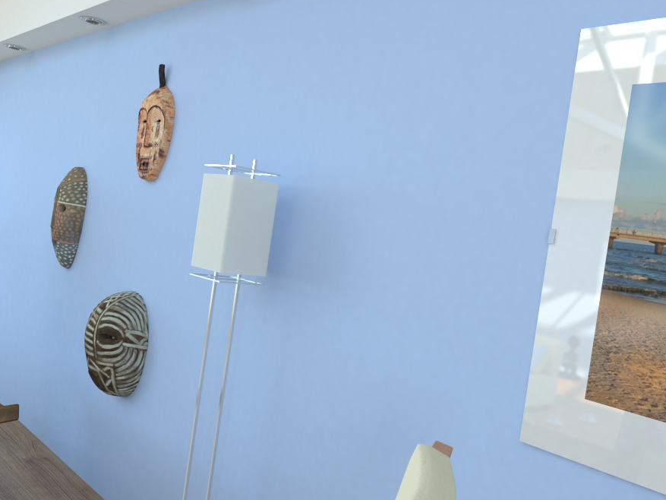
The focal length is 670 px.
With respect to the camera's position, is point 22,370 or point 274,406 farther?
point 22,370

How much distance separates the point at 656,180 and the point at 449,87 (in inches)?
24.1

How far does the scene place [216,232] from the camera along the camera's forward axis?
2077mm

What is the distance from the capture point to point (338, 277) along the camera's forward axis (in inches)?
79.8

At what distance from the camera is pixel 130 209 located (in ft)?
10.0

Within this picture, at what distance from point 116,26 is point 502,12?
2.31 meters

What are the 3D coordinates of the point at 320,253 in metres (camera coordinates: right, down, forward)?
(-0.04, 0.01, 2.10)

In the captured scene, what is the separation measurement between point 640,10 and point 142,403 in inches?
91.0

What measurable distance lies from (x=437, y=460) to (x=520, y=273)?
62 cm

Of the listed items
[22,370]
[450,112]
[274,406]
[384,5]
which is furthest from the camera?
[22,370]

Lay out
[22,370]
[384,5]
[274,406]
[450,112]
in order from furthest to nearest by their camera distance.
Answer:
[22,370] → [274,406] → [384,5] → [450,112]

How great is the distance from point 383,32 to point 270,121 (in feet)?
1.81

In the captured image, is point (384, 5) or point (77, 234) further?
point (77, 234)

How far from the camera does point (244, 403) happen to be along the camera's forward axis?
7.57 feet

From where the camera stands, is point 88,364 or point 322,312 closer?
point 322,312

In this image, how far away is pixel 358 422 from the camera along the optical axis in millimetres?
1915

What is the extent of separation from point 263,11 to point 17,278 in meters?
2.56

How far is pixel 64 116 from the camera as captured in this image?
3.75m

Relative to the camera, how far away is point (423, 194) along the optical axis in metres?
1.82

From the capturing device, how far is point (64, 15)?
3.34 meters

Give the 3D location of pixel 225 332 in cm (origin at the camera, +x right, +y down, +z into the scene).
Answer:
(-39, 30, 243)

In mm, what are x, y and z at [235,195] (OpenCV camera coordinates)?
(-299, -165, 2044)

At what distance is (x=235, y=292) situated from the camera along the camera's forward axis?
2196 mm
